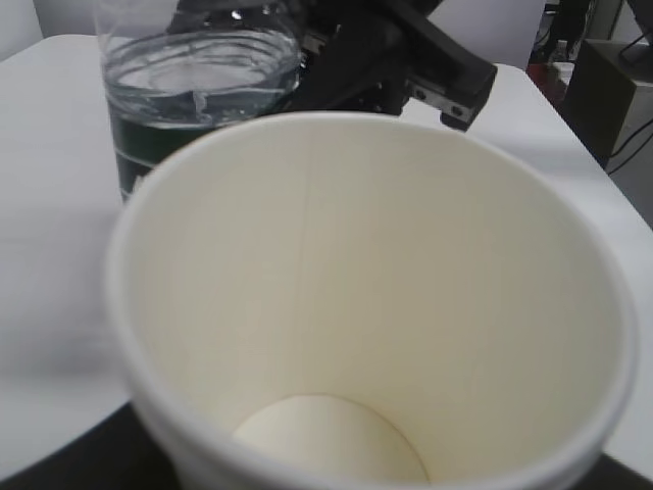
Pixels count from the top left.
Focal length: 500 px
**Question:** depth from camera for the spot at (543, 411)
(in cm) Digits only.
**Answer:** 8.3

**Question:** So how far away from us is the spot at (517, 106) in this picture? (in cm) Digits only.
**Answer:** 52.2

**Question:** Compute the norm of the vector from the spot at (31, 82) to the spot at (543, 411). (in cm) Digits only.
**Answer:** 56.8

